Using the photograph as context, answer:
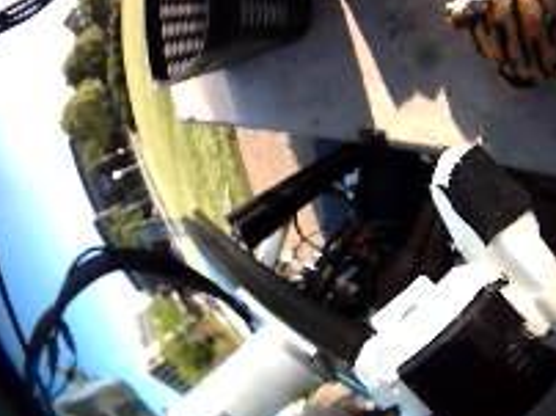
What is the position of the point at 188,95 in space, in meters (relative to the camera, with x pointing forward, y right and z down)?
(0.599, -0.303, -0.335)

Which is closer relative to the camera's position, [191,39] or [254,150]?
[191,39]

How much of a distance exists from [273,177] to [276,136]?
13.40 inches

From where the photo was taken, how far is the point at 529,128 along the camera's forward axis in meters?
0.087

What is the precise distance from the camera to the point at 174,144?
10.641 ft

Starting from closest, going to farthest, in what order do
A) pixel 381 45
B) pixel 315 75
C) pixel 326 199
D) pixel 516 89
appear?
pixel 516 89
pixel 381 45
pixel 315 75
pixel 326 199

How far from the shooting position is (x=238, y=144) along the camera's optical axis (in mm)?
1638

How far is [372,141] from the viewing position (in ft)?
0.773

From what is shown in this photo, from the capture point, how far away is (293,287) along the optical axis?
0.837ft

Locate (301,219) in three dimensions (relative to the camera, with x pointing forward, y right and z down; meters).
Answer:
(1.498, 0.161, 0.080)

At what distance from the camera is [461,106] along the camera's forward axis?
13.1 cm

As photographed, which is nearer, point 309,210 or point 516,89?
point 516,89

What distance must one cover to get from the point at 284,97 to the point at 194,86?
1.288 feet

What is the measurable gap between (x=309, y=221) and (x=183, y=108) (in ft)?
3.369

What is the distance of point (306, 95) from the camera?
0.269m

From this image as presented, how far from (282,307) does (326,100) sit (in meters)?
0.264

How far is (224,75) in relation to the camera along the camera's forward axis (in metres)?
0.400

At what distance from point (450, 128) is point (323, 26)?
0.194 metres

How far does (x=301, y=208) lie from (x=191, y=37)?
39.8 cm

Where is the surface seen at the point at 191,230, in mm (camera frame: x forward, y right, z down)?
(403, -165, 45)

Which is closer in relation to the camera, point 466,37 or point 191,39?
point 466,37

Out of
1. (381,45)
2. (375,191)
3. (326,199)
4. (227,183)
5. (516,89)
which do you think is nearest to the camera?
(516,89)

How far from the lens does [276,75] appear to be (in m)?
0.291
